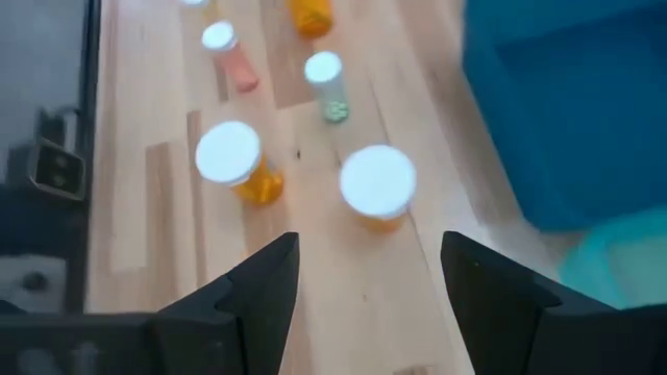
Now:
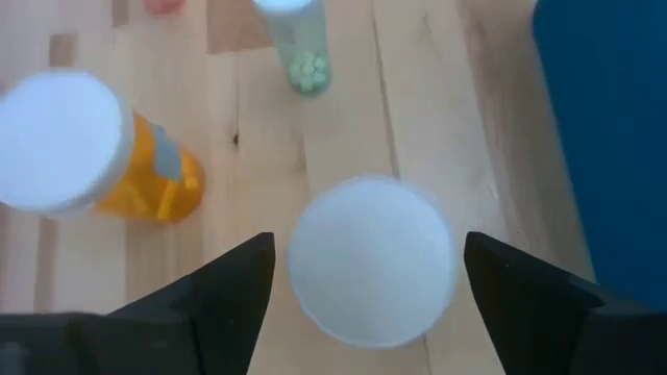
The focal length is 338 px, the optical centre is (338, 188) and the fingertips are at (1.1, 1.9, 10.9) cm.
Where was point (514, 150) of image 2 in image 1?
[463, 143]
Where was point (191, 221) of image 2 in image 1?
[278, 203]
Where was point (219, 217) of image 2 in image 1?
[293, 200]
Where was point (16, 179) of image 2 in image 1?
[211, 170]
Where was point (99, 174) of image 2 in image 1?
[250, 167]
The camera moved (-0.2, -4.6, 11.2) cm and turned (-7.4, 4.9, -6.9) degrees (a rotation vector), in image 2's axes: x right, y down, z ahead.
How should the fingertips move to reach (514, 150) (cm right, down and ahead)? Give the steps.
Same point in image 1: (463, 143)
Lens distortion: small
Corrected for the turn = (463, 143) rotated by (7.4, -4.9, 6.9) degrees = (441, 113)
Shift in x = 441 - 514 = -73 px
Pixels from centre = 441 - 338 = 103 px
Depth = (focal length * move right - pixels from centre * move ahead) / shift = (338 * (-0.2) - 103 * 11.2) / (-73) = (-67.6 - 1153.6) / (-73) = -1221.2 / (-73) = 16.7 cm
Right of the camera = (x - centre x) * depth / focal length = (514 - 338) * 16.7 / 338 = 8.7 cm
Down from the camera = (y - centre y) * depth / focal length = (150 - 188) * 16.7 / 338 = -1.9 cm
Offset = (right, down, depth) - fingertips = (8.7, -1.9, 16.7) - (1.1, 1.9, 10.9) = (7.6, -3.8, 5.8) cm
Would closing now pinch that exact spot? no
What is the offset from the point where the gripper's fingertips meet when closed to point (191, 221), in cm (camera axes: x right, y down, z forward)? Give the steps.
Same point in image 1: (278, 203)
Lens distortion: small
Corrected for the turn = (278, 203) rotated by (7.4, -4.9, 6.9) degrees = (249, 150)
Shift in y = 150 - 221 = -71 px
Pixels from centre = 150 - 188 = -38 px
Depth = (focal length * move down - pixels from centre * move ahead) / shift = (338 * (-4.6) - (-38) * 11.2) / (-71) = (-1554.8 - (-425.6)) / (-71) = -1129.2 / (-71) = 15.9 cm
Right of the camera = (x - centre x) * depth / focal length = (191 - 338) * 15.9 / 338 = -6.9 cm
Down from the camera = (y - centre y) * depth / focal length = (221 - 188) * 15.9 / 338 = 1.6 cm
Offset = (right, down, depth) - fingertips = (-6.9, 1.6, 15.9) - (1.1, 1.9, 10.9) = (-8.0, -0.3, 5.0) cm
Would closing now pinch that exact spot? no
